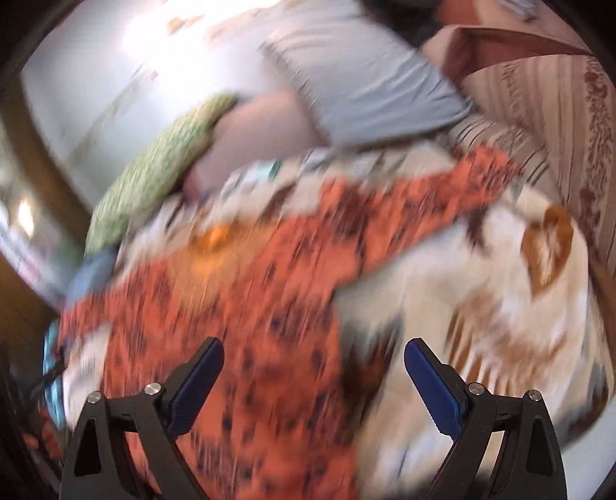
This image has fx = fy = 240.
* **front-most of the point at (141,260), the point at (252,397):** the point at (252,397)
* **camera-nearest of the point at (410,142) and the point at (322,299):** the point at (322,299)
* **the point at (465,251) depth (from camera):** 25.6 centimetres
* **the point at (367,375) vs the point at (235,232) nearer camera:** the point at (367,375)
